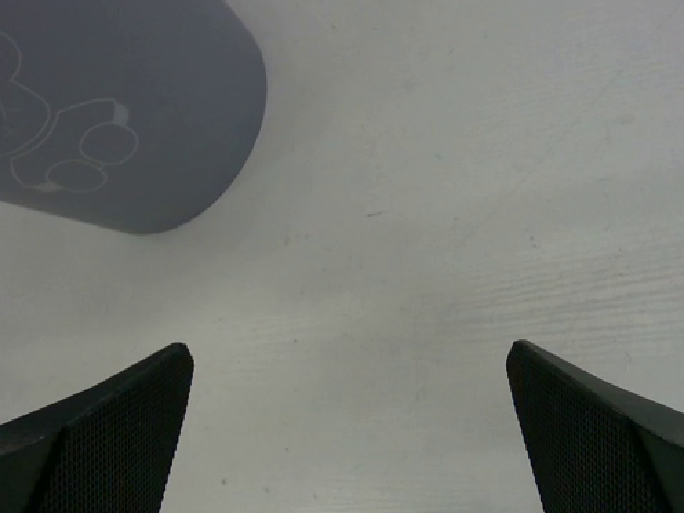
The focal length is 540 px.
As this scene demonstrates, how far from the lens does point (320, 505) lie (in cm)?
31.0

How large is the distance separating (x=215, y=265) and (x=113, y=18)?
0.17 meters

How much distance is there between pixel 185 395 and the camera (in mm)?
144

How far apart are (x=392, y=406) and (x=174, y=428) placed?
18.9cm

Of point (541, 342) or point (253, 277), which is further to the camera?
point (253, 277)

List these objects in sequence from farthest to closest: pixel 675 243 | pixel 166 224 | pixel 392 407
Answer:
pixel 166 224 → pixel 392 407 → pixel 675 243

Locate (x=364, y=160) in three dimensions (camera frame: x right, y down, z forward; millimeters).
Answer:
(15, -61, 353)

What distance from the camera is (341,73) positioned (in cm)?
37.7

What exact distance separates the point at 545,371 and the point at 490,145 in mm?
224

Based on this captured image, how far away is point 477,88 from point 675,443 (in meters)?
0.29

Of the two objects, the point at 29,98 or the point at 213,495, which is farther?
the point at 213,495

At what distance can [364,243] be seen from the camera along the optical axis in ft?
1.11

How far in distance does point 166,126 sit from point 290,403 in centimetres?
18.1

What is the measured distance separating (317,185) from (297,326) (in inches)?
3.70

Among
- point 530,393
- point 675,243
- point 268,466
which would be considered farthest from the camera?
point 268,466

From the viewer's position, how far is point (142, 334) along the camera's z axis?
1.299 ft

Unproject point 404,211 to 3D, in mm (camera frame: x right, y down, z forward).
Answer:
(38, -27, 332)

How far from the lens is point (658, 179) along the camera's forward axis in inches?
10.92

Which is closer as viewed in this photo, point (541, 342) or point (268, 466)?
point (541, 342)

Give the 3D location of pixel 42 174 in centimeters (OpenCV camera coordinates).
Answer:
(-15.9, -4.3, 29.1)

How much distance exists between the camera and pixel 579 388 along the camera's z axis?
0.337 ft

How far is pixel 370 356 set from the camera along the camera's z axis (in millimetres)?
319

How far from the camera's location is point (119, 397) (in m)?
0.10
